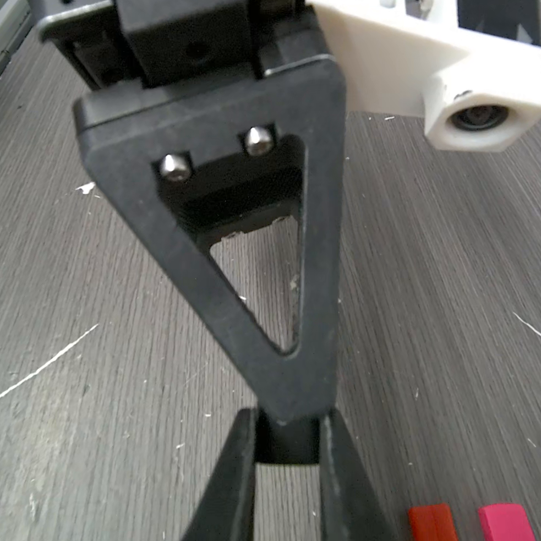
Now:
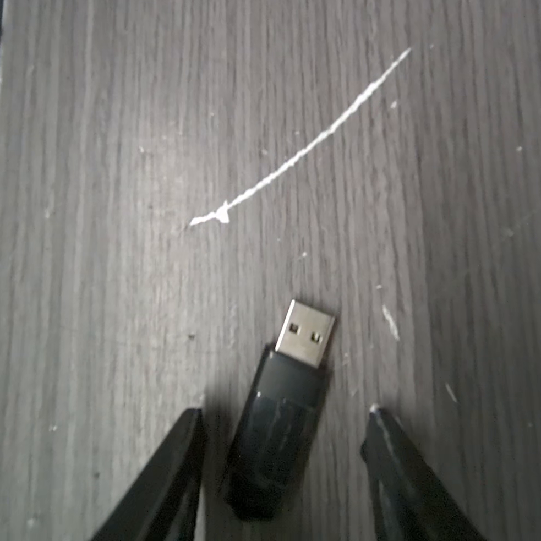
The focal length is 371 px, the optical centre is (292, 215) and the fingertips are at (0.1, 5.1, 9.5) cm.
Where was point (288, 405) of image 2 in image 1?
out of view
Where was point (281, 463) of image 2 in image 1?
out of view
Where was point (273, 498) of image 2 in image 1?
out of view
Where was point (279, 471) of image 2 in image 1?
out of view
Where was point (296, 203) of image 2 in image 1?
out of view
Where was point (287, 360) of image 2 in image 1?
out of view
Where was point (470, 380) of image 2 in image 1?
out of view
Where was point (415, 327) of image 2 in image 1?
[49, 508]
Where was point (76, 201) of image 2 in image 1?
out of view
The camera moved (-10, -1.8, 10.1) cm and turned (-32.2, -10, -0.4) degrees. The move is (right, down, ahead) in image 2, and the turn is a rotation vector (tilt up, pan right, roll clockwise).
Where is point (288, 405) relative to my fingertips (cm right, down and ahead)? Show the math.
Same point in image 1: out of view, so can't triangulate
Depth ≈ 9.2 cm
Right of the camera ≈ -0.1 cm
Down from the camera ≈ 4.4 cm
From the fingertips = (right, down, depth) - fingertips = (-0.1, 4.4, 9.2) - (0.1, 5.1, 9.5) = (-0.2, -0.7, -0.3) cm
Between the fingers? yes
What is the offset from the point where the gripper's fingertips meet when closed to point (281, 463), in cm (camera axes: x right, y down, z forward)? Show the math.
Same point in image 1: out of view, so can't triangulate
Depth ≈ 9.1 cm
Right of the camera ≈ -0.3 cm
Down from the camera ≈ 5.7 cm
From the fingertips = (right, down, depth) - fingertips = (-0.3, 5.7, 9.1) - (0.1, 5.1, 9.5) = (-0.4, 0.6, -0.4) cm
Between the fingers? yes
